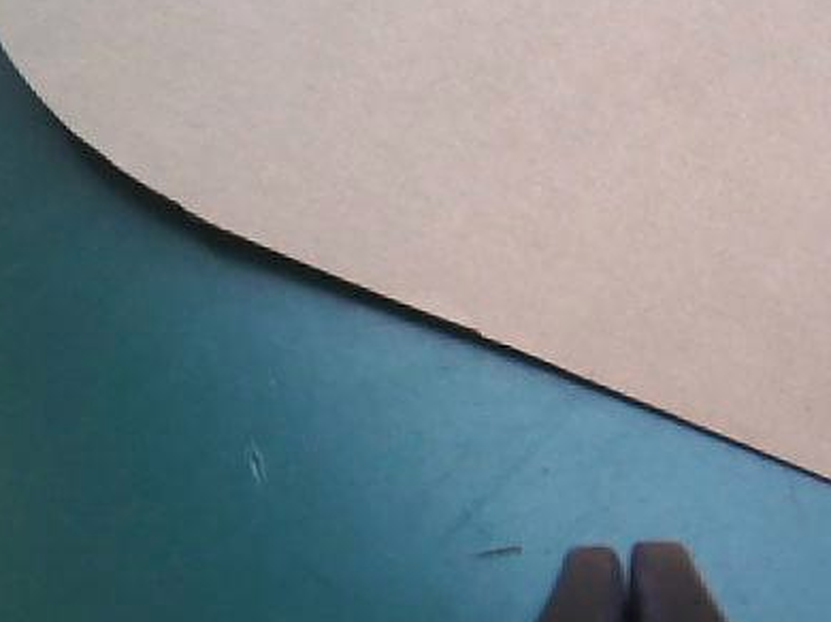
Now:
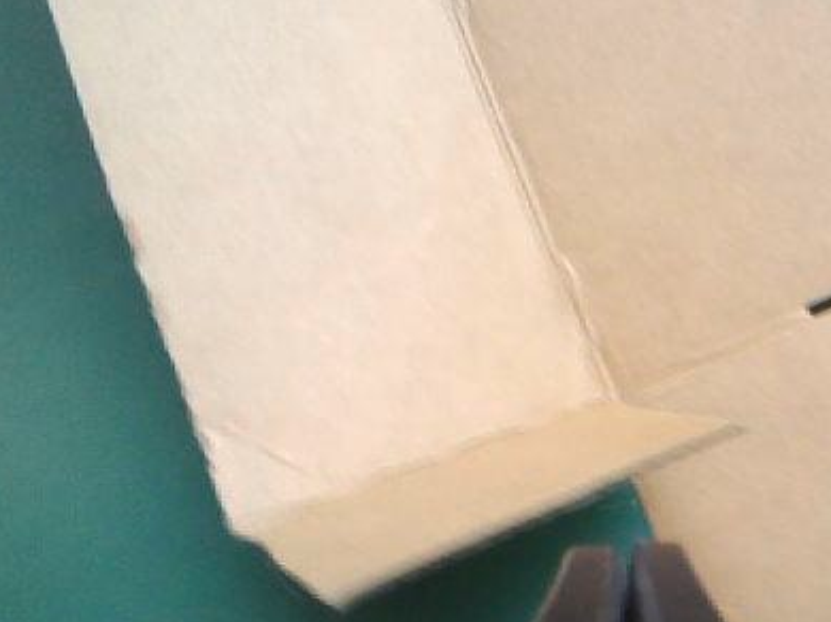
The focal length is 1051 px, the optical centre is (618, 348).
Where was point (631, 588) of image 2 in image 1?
on the gripper
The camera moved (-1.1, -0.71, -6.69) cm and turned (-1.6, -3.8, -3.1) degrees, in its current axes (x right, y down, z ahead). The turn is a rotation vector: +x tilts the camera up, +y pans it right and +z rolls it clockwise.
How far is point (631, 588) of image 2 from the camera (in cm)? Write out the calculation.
Match in image 1: it moves with the camera, so can't triangulate
Depth ≈ 10.3 cm
